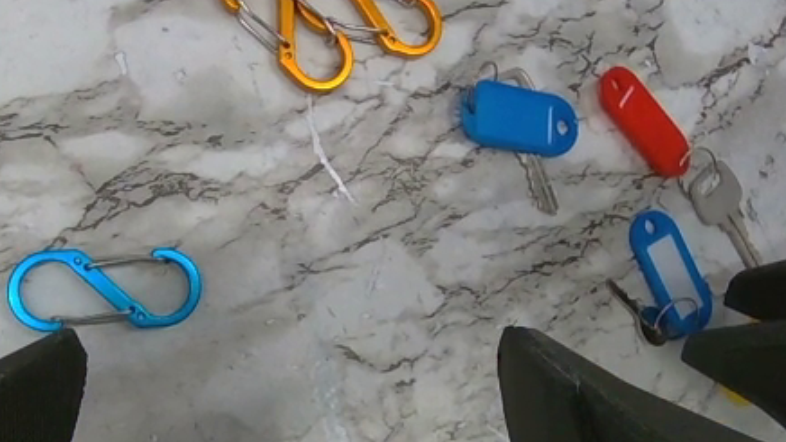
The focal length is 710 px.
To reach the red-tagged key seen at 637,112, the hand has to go right.
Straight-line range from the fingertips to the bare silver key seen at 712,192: 206 mm.
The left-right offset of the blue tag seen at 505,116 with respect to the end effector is 69 mm right.
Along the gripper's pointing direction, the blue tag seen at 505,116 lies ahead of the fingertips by 108 mm.
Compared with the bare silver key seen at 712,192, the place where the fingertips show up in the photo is lower.
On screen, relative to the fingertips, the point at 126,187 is higher.
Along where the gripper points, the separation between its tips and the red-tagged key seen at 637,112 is 124 mm.
